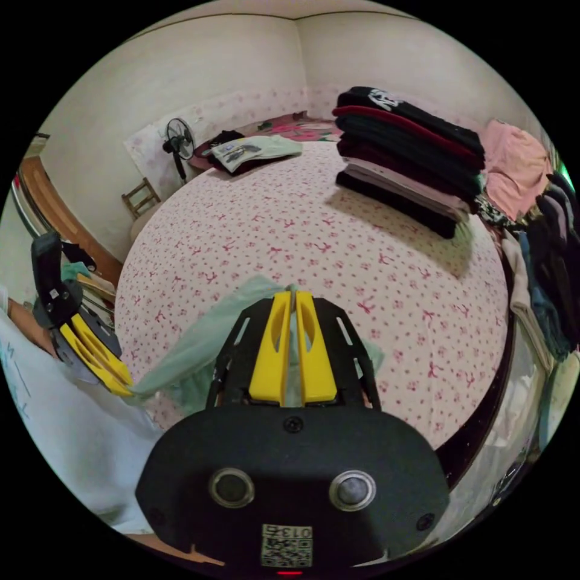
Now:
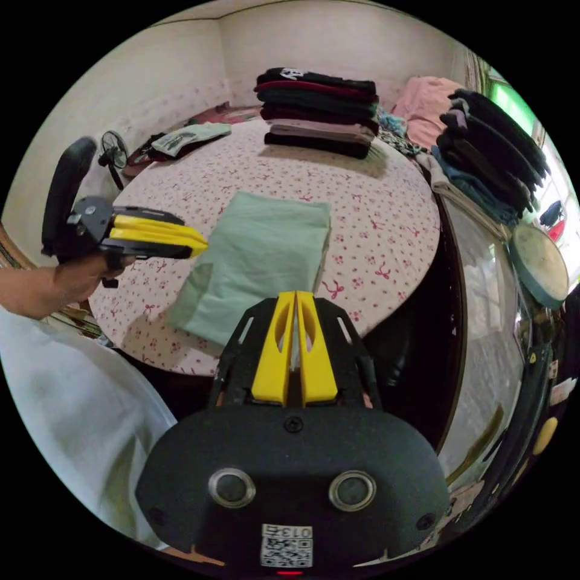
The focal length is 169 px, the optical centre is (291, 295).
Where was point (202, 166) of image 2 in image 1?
[257, 198]
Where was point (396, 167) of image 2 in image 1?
[480, 256]
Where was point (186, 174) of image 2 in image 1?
[238, 205]
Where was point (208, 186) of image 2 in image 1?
[255, 237]
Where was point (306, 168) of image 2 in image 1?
[378, 246]
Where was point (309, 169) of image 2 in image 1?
[382, 248]
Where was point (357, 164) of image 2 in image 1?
[440, 248]
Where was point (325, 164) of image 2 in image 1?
[403, 241]
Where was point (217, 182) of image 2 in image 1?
[266, 234]
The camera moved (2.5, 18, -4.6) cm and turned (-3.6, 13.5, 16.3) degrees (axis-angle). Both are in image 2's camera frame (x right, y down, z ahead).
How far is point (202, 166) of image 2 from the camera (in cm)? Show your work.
Match in image 1: (257, 198)
Lens distortion: too large to triangulate
Estimated depth ≈ 43.2 cm
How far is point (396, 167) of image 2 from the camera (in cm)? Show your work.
Match in image 1: (480, 256)
Lens distortion: too large to triangulate
Estimated depth ≈ 40.7 cm
